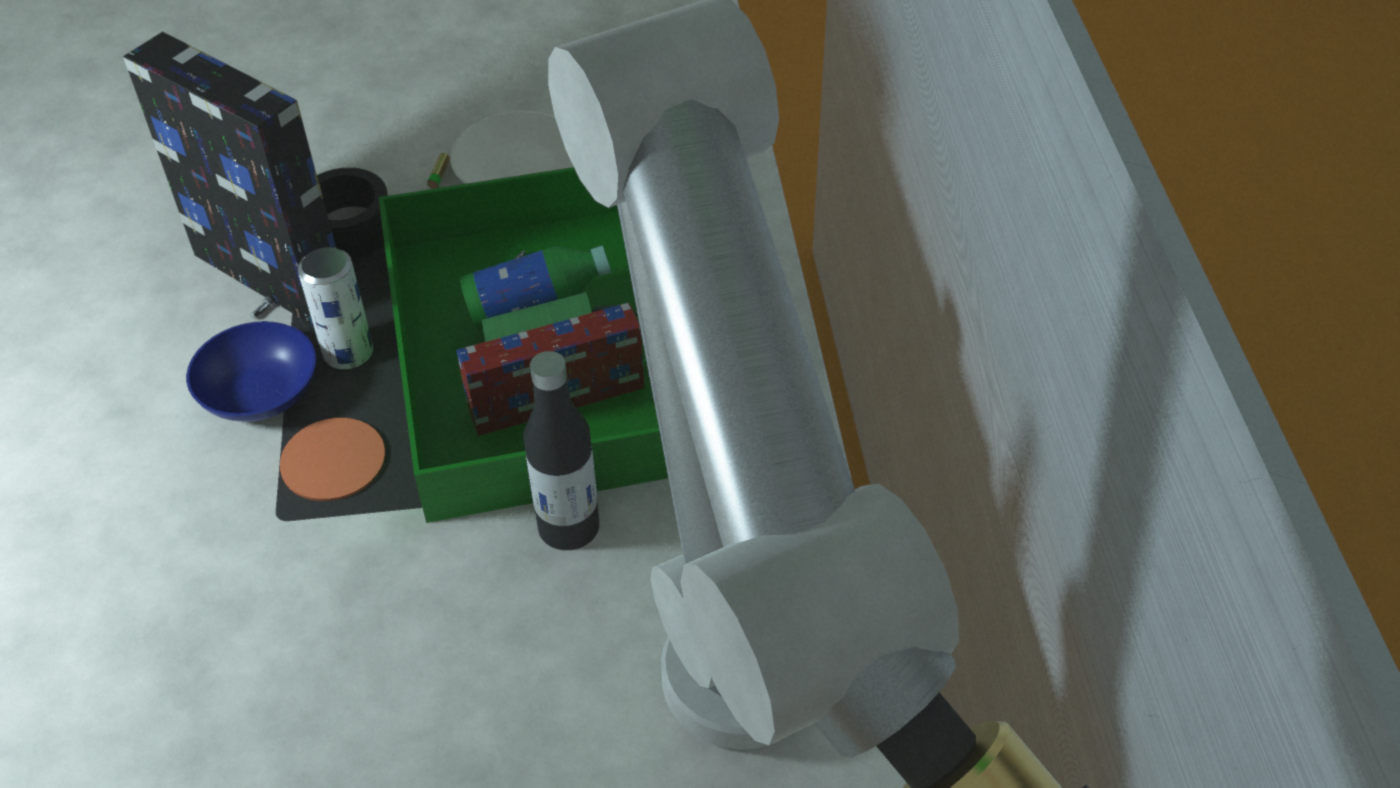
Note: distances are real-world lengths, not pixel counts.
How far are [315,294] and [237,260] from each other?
192mm

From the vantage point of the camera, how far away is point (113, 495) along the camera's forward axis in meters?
1.509

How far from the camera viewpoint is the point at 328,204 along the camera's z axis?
1770 millimetres

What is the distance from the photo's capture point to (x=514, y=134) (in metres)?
1.856

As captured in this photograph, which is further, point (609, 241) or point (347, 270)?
point (609, 241)

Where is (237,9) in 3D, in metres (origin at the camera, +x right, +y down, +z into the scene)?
(-0.621, -0.516, 2.051)

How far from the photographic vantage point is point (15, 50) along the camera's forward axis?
78.62 inches

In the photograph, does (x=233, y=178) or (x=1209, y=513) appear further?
(x=233, y=178)

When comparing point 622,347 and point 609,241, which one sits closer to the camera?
point 622,347

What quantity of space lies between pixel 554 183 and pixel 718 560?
96.9 centimetres

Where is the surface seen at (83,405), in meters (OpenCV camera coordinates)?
(-0.641, 0.012, 1.588)

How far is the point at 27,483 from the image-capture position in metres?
1.521

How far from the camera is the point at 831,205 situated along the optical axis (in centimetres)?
239.7

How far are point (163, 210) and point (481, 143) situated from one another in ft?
1.241

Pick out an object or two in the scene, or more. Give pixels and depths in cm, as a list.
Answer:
- box (233,167): 153.4 cm
- bowl (251,371): 161.0 cm

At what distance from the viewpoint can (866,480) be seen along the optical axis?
2.305m

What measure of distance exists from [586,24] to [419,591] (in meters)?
0.901

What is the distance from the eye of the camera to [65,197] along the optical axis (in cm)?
180.4
